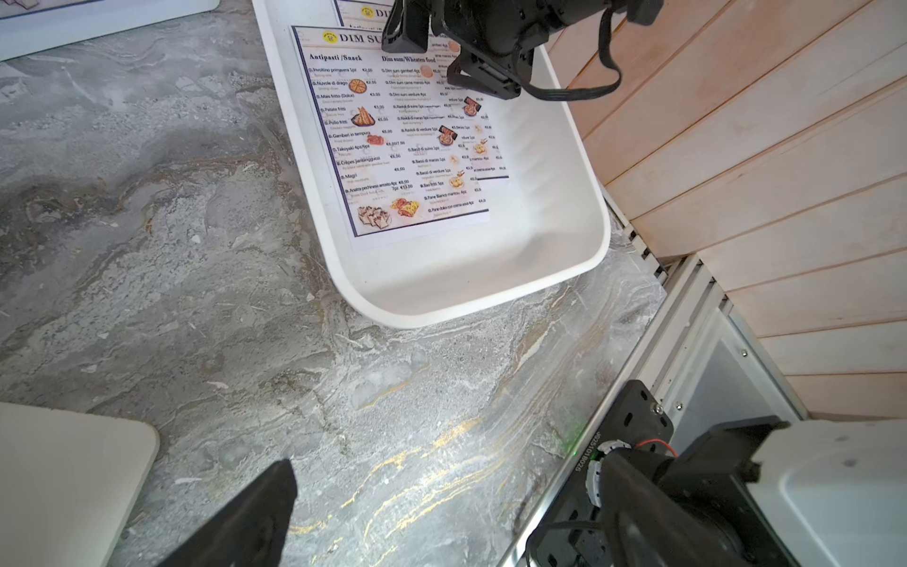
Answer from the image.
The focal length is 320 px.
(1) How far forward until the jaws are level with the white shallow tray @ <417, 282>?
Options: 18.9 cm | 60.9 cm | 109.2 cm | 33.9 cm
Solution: 18.9 cm
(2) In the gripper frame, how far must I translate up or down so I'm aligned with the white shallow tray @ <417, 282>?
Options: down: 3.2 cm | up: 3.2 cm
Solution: down: 3.2 cm
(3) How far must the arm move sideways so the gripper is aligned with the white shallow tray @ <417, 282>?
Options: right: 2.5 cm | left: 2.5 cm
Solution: left: 2.5 cm
